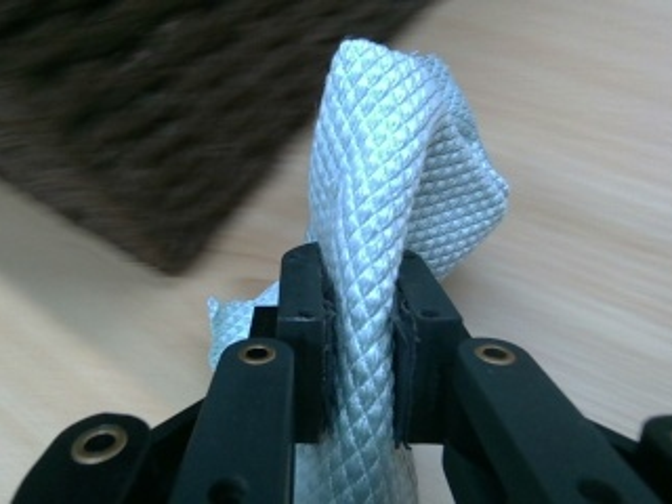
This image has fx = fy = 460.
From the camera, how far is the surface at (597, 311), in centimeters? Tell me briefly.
Maybe 15.5 centimeters.
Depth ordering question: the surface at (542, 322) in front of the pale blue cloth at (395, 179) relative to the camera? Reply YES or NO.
NO
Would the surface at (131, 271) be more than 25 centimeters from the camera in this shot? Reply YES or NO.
NO
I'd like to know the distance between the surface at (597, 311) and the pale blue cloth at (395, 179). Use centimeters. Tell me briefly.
Looks like 10.6 centimeters.
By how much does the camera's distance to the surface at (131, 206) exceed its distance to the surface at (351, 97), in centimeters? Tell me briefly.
Roughly 5.8 centimeters.
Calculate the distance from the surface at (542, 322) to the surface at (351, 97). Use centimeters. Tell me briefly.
Roughly 10.6 centimeters.
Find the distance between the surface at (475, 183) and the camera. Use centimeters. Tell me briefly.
Its depth is about 11.6 centimeters.
